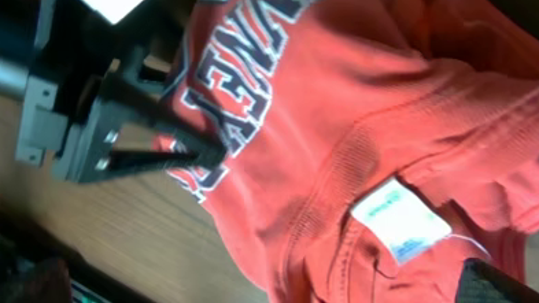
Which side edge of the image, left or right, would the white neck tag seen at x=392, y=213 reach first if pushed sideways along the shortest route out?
Right
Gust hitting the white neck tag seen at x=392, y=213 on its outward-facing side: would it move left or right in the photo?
Left
